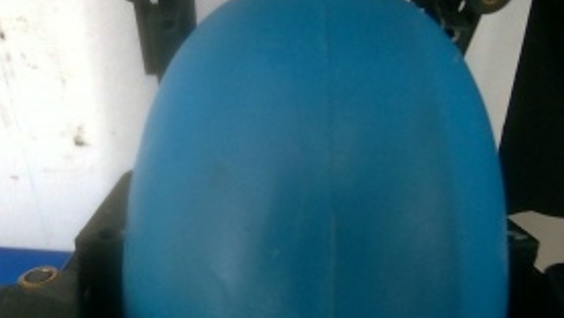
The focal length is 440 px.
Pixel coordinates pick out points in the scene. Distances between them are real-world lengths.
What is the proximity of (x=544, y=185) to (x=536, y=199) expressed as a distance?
16mm

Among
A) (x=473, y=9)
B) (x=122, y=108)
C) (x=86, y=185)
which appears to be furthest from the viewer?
(x=86, y=185)

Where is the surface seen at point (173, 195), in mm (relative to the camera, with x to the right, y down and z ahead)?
(-17, 6, 67)

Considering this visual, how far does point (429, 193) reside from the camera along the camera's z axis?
6.5cm

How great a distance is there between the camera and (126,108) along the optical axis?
0.867 feet

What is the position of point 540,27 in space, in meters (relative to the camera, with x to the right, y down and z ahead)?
(0.186, -0.095, 0.340)

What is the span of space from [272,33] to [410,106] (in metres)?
0.024

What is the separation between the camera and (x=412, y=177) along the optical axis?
0.065m

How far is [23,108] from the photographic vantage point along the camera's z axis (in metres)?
0.266

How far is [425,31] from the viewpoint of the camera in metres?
0.076

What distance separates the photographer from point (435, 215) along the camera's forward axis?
65 mm

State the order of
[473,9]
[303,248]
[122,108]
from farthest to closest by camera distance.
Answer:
[122,108] → [473,9] → [303,248]

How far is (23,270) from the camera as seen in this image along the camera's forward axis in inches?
11.01

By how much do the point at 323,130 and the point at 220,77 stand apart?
0.018m

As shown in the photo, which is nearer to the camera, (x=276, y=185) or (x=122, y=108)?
(x=276, y=185)

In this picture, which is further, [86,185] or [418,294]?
[86,185]

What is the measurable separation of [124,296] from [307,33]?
5.3 centimetres

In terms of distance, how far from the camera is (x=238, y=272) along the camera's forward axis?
63 millimetres

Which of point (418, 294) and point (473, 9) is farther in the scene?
point (473, 9)

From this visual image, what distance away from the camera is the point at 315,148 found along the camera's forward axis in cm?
6.5

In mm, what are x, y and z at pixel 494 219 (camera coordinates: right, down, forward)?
(32, 9, 69)
